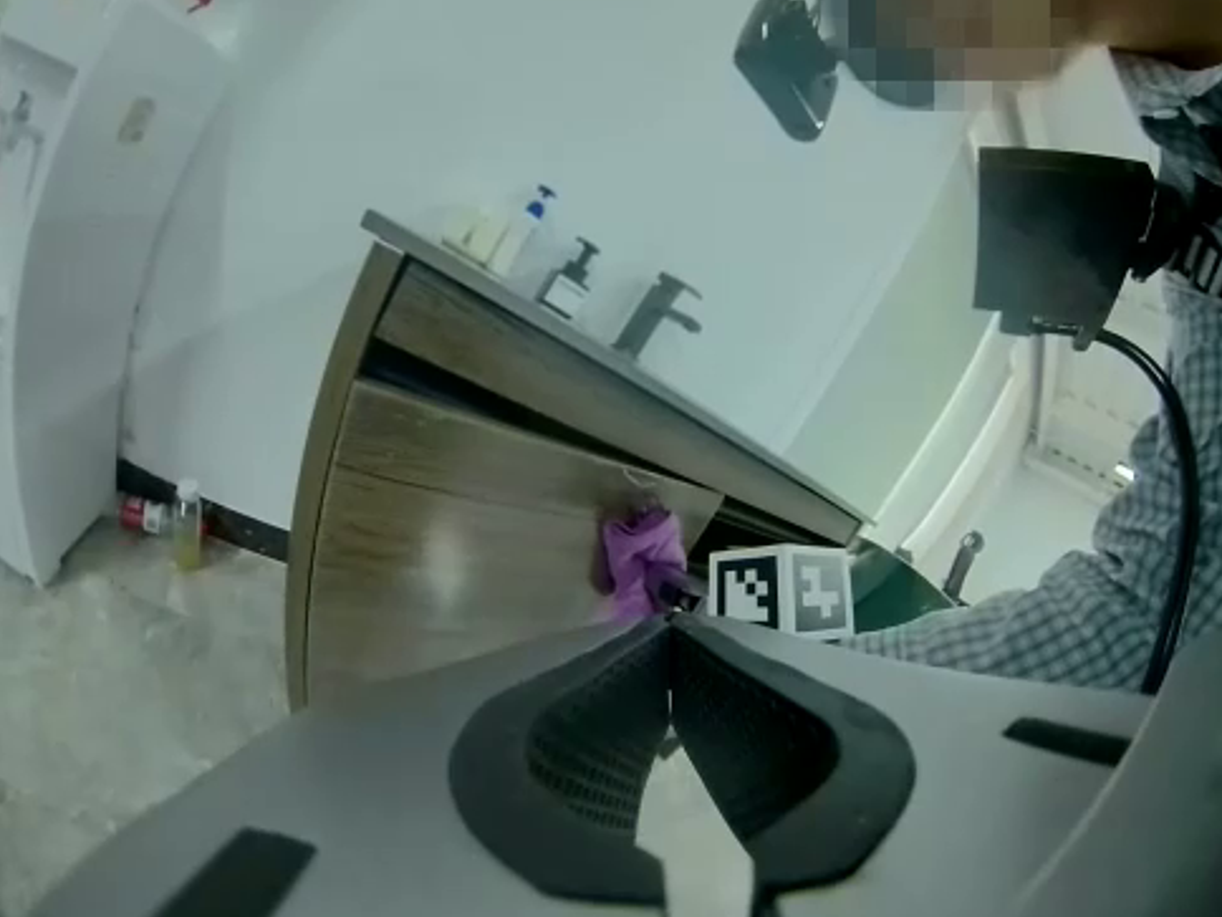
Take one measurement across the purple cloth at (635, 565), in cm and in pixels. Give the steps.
True span ~ 8.1 cm
Edge pixels: (608, 569), (686, 559)
Span in the image = sqrt((686 - 608)**2 + (569 - 559)**2) = 79 px
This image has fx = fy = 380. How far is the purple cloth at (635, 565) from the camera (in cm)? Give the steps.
Distance from the camera = focal length * true span / span in the image = 380 * 8.1 / 79 = 39.0 cm
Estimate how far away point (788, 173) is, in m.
0.82
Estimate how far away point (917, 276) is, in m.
1.39
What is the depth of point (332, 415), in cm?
20.2
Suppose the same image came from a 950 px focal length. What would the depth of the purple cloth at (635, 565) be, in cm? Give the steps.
Distance from the camera = focal length * true span / span in the image = 950 * 8.1 / 79 = 97.4 cm
